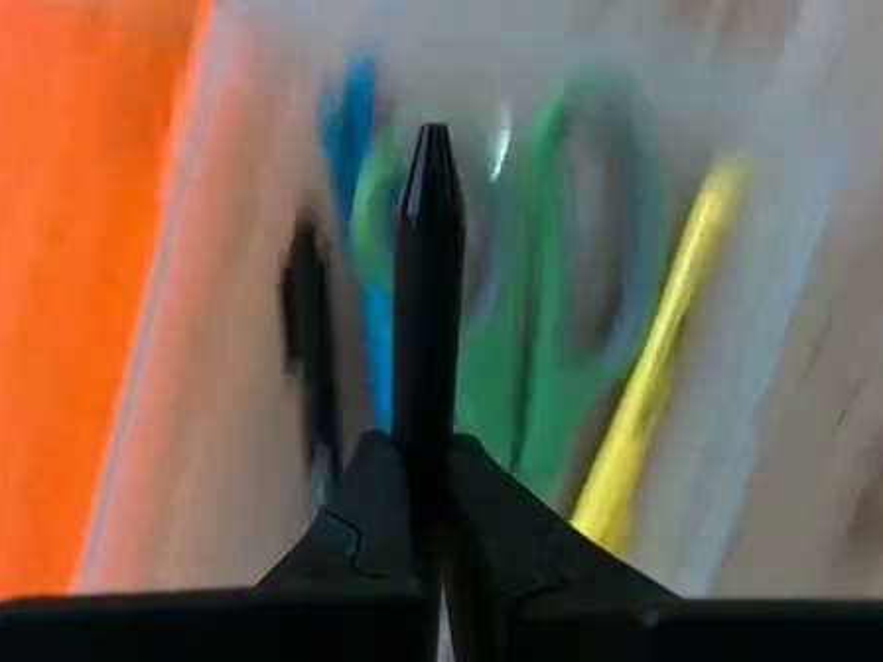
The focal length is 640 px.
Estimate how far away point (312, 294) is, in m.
0.17
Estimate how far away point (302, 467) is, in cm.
18.2
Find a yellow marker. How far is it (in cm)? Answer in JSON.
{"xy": [600, 519], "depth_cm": 16.6}
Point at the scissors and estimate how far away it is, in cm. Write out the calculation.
Position in the image: (535, 385)
Endpoints: (492, 253), (653, 312)
Size in the image = sqrt((653 - 492)^2 + (312 - 253)^2) = 171 px
Physical size: about 4.5 cm
Distance from the camera = focal length * physical size / size in the image = 640 * 4.5 / 171 = 16.8 cm
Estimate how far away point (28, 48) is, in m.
0.18
